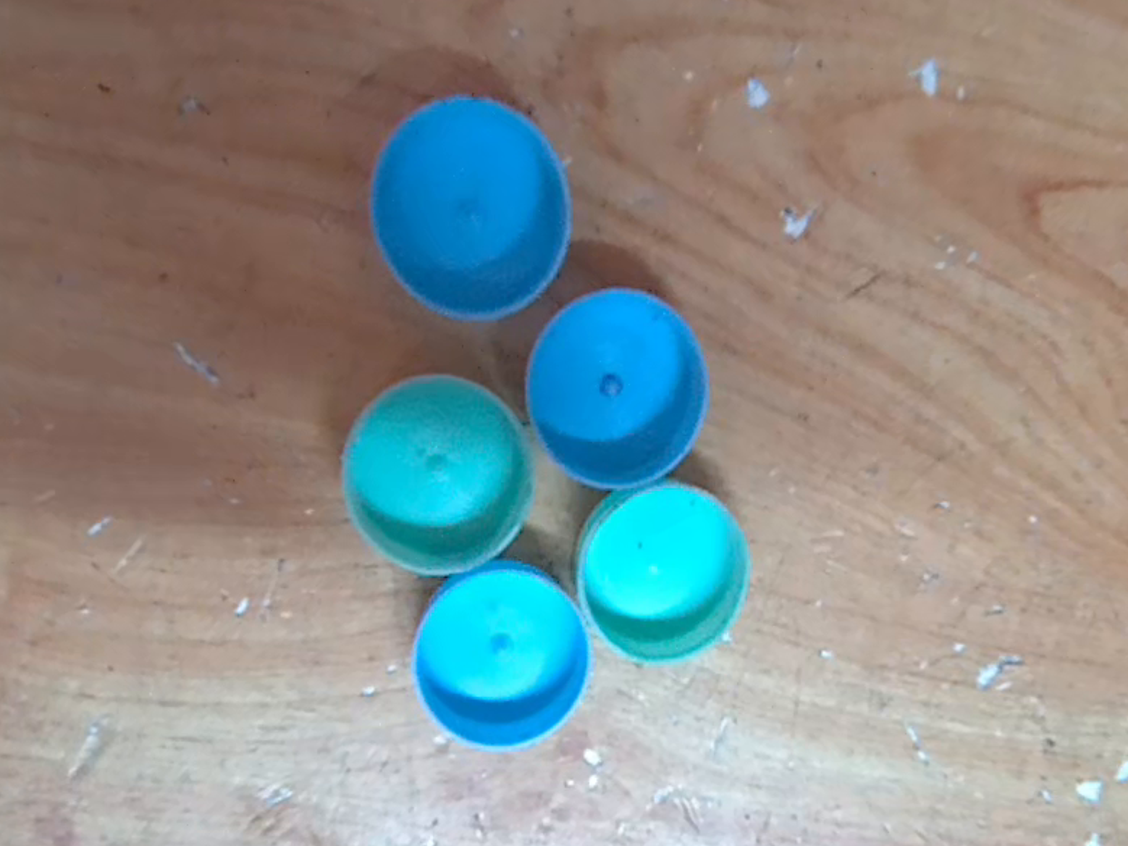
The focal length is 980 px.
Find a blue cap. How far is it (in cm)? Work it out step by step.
Pixel: (471, 197)
Edge pixels: (371, 208), (569, 208)
Size in the image = 569 - 371 = 198 px
True size ~ 2.7 cm
Distance from the camera = focal length * true size / size in the image = 980 * 2.7 / 198 = 13.4 cm
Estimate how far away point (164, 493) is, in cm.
13.8
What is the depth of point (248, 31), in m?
0.126
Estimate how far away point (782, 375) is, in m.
0.152
